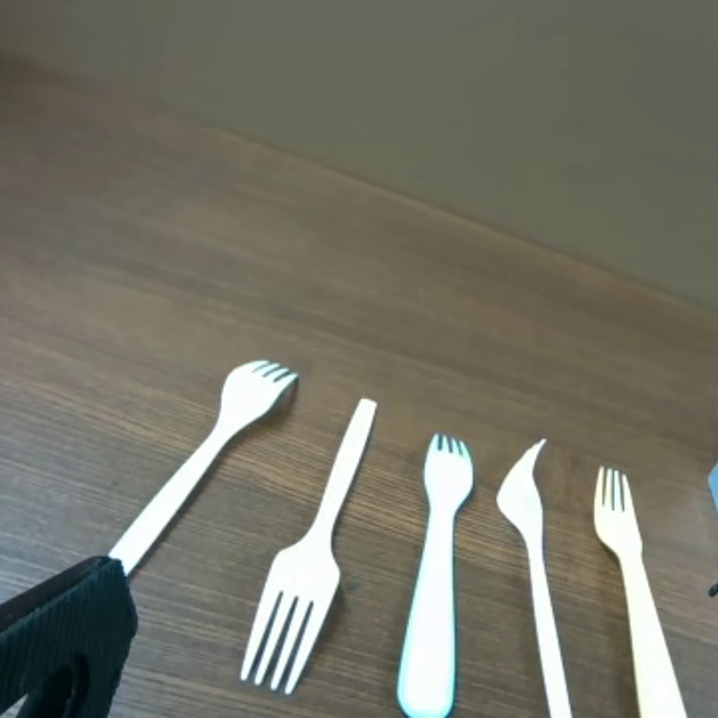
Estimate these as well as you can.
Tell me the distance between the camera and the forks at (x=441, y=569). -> I'd say 29.5 cm.
